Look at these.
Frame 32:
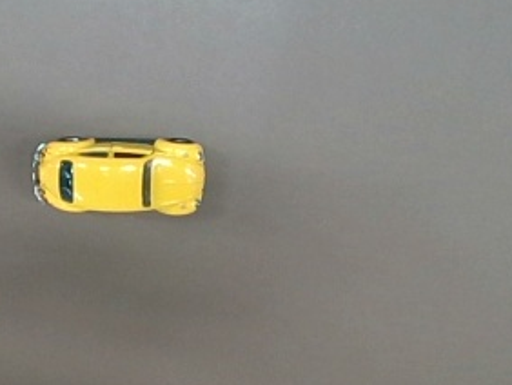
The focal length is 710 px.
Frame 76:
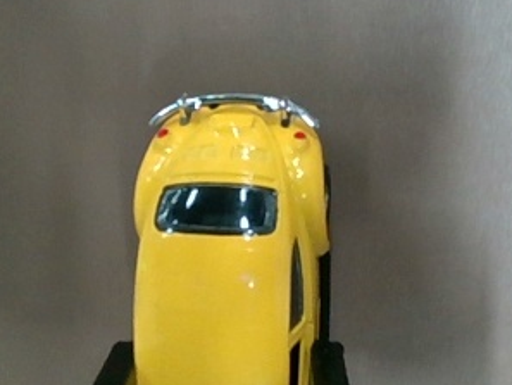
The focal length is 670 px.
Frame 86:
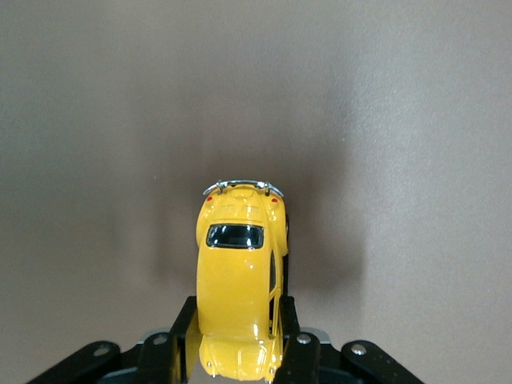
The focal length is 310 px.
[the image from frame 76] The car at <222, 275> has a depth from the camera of 13.7cm.
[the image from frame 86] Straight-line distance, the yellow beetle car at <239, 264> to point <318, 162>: 6.5cm.
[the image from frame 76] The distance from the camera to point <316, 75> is 16.0cm.
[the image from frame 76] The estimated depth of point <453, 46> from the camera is 15.3cm.
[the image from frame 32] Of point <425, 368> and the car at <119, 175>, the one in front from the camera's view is the car at <119, 175>.
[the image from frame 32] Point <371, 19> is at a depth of 45.8cm.
